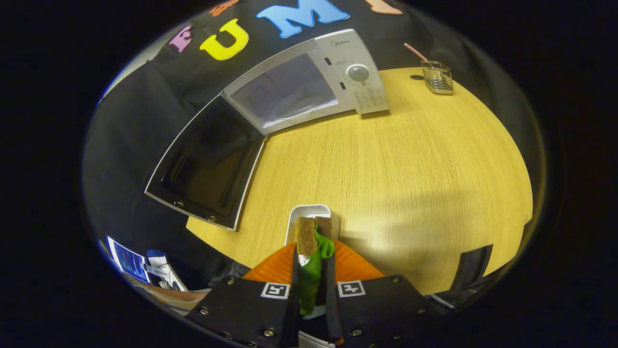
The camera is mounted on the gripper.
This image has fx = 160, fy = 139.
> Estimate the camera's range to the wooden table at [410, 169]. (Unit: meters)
0.230 m
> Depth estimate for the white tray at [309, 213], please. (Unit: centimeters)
26.2 cm
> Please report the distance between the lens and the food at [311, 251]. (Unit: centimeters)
10.9 cm
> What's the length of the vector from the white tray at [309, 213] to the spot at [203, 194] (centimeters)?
23.1 cm
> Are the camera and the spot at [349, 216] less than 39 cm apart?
yes
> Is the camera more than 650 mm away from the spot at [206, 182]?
no
